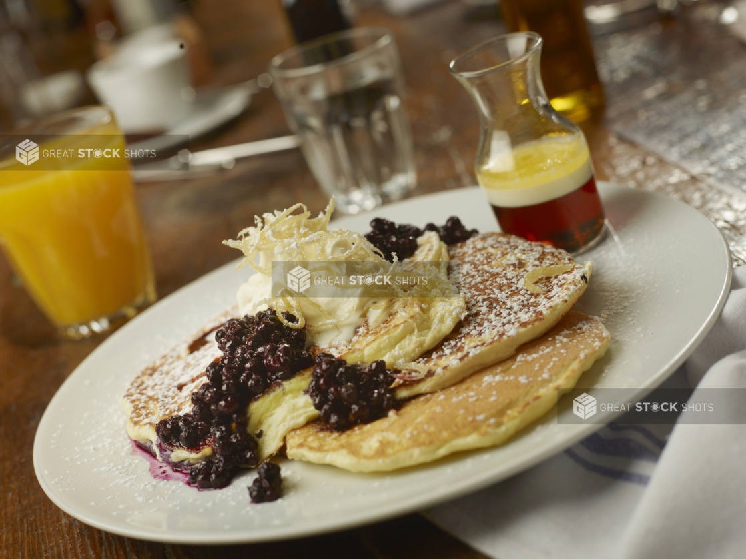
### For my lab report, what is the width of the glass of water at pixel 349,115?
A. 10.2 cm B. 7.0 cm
B

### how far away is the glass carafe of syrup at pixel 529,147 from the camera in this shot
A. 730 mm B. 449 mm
B

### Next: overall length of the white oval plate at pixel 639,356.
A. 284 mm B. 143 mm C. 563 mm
A

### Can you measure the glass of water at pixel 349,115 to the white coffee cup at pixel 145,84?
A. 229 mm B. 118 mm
A

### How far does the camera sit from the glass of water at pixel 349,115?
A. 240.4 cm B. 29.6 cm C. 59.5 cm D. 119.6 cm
C

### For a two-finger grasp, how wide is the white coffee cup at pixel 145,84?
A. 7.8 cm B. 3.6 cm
A

